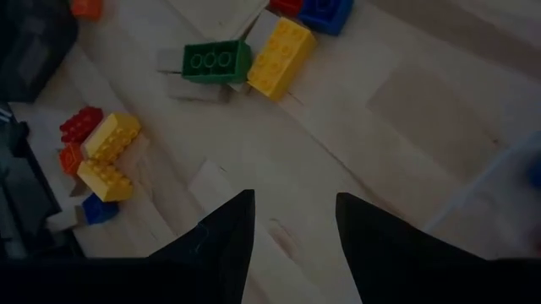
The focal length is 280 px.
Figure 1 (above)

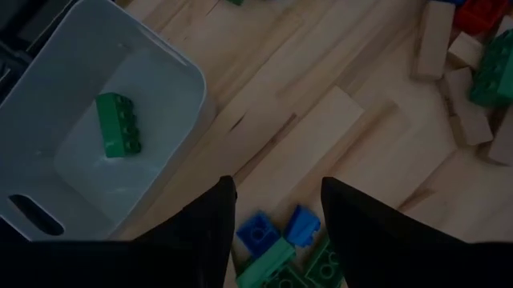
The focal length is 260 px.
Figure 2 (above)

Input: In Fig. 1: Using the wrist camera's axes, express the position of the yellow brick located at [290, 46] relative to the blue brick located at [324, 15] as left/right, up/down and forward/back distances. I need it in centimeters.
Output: 2.6 left, 1.9 down, 1.5 forward
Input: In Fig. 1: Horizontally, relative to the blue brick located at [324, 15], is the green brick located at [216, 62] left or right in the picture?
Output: left
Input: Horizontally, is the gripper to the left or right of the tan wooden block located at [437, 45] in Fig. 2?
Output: left
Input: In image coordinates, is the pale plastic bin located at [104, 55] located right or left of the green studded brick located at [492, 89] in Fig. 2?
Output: left
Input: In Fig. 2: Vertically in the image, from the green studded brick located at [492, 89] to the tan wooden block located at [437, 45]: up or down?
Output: up
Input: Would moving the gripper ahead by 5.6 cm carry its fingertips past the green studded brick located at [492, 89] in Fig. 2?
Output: No
